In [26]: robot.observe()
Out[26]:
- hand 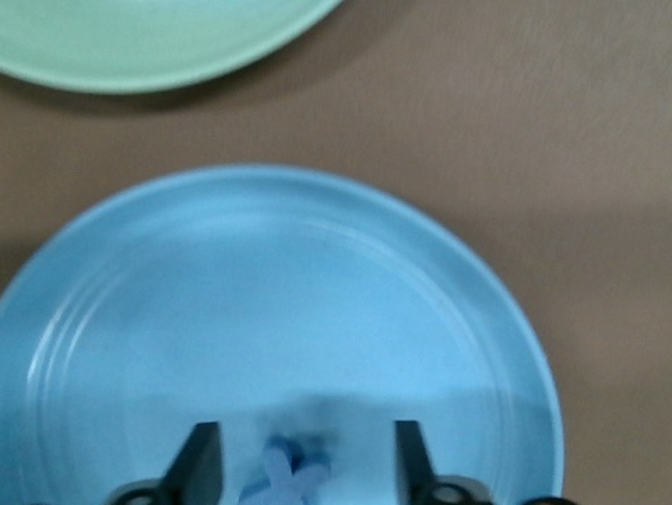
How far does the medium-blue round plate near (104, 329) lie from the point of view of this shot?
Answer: roughly 19.1 centimeters
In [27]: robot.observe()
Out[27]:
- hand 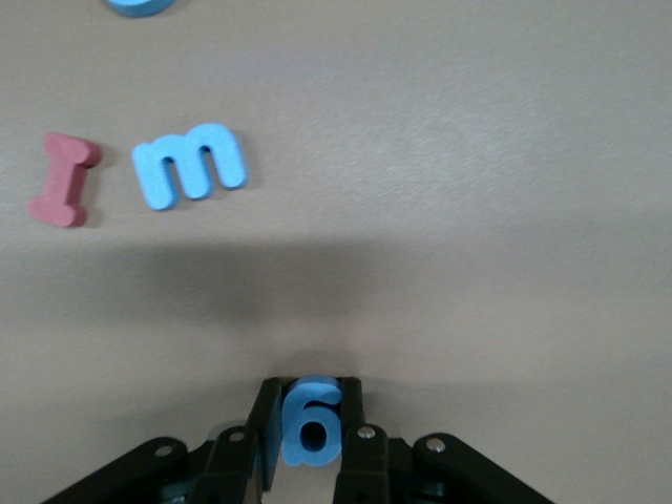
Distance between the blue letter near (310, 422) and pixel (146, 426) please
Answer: roughly 6.6 centimeters
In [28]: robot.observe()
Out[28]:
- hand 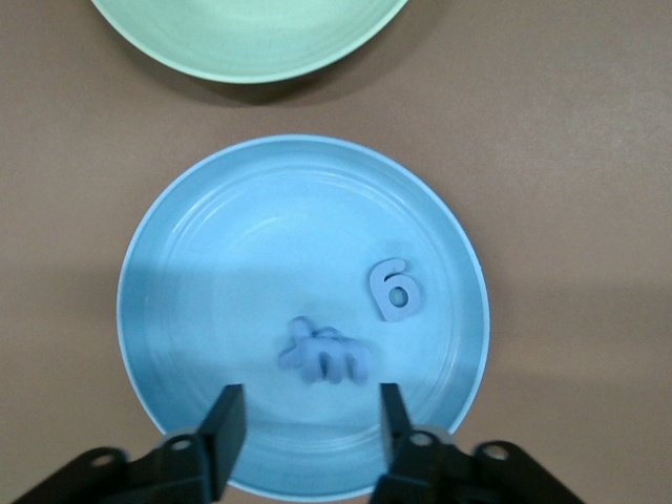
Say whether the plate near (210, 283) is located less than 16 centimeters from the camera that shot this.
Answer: no
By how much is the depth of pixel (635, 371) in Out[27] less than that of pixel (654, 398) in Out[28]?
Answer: 7.4 centimeters
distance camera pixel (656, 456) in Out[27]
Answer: roughly 15.8 centimeters
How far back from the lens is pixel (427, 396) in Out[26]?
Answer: roughly 18.9 centimeters
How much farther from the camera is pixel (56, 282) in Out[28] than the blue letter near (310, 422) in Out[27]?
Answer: 10.8 centimeters
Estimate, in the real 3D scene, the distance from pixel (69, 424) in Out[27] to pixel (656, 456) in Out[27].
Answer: roughly 22.9 centimeters
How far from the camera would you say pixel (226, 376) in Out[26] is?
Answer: roughly 19.6 centimeters
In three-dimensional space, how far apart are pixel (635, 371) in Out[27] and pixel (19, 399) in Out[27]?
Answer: roughly 23.8 centimeters
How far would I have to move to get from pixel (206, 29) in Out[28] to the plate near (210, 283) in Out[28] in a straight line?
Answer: roughly 14.4 centimeters
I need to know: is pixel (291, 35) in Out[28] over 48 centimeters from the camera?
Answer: no
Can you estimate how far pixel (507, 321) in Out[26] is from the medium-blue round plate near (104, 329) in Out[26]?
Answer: roughly 13.8 centimeters
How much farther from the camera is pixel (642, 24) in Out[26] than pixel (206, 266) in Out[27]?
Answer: 2.4 centimeters
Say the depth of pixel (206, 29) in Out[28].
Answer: roughly 22.6 centimeters
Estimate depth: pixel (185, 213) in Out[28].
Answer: roughly 22.4 centimeters
